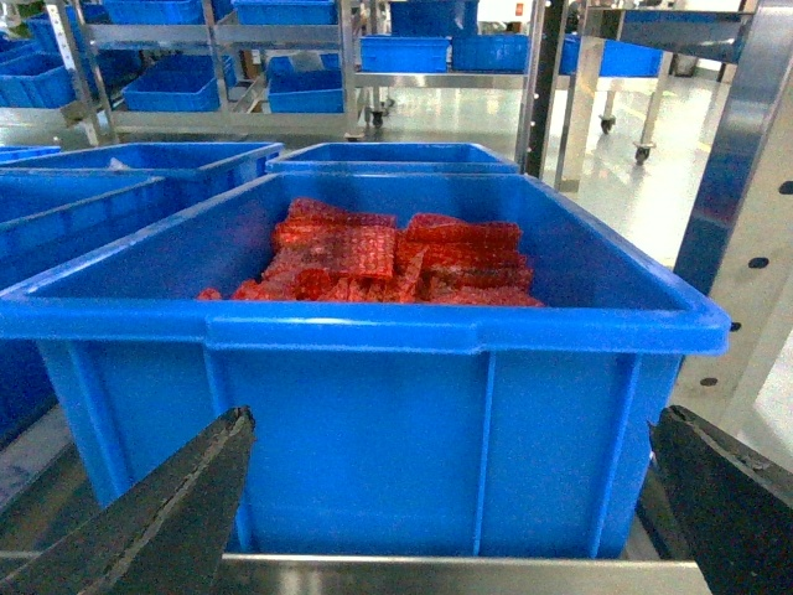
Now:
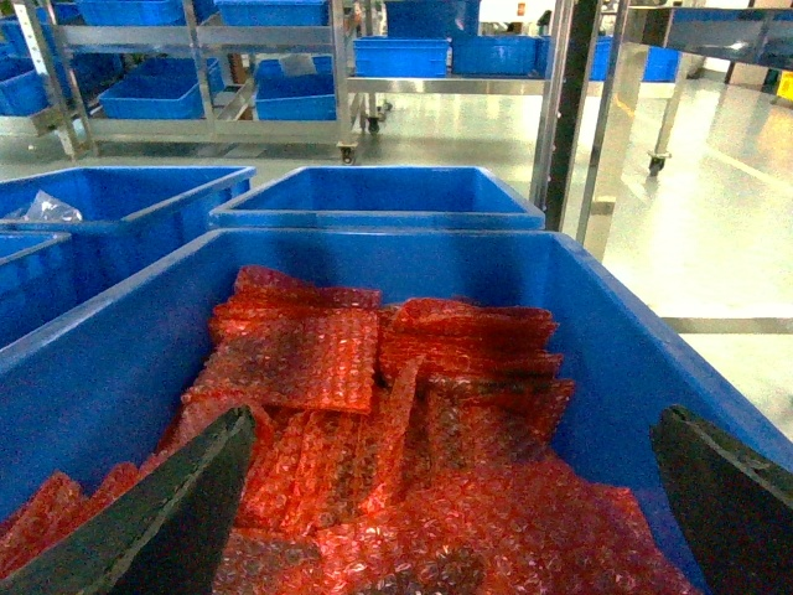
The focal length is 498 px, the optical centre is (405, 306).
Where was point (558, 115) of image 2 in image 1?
[534, 96]
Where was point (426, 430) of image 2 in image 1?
[430, 296]
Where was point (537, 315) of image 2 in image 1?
[508, 226]
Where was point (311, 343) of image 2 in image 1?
[348, 243]
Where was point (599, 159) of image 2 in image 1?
[568, 131]
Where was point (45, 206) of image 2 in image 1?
[118, 169]
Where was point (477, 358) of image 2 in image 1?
[465, 255]
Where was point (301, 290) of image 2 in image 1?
[337, 215]
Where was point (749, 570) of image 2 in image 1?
on the gripper
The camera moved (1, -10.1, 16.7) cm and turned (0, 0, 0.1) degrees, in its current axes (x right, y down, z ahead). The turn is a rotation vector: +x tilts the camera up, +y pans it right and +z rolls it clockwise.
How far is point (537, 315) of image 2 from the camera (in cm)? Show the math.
Match in image 1: (508, 226)
Lens distortion: small
Corrected for the turn = (508, 226) rotated by (0, 0, -0.1) degrees = (508, 226)
Shift in y = 226 - 315 = -89 px
Pixels from centre = 226 - 306 = -80 px
Depth = (focal length × move down - pixels from centre × move ahead) / shift = (498 × (-10.1) - (-80) × 16.7) / (-89) = (-5029.8 - (-1336)) / (-89) = -3693.8 / (-89) = 41.5 cm
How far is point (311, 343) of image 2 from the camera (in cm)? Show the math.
Match in image 1: (348, 243)
Lens distortion: small
Corrected for the turn = (348, 243) rotated by (0, 0, -0.1) degrees = (348, 243)
Shift in y = 243 - 343 = -100 px
Pixels from centre = 243 - 306 = -63 px
Depth = (focal length × move down - pixels from centre × move ahead) / shift = (498 × (-10.1) - (-63) × 16.7) / (-100) = (-5029.8 - (-1052.1)) / (-100) = -3977.7 / (-100) = 39.8 cm
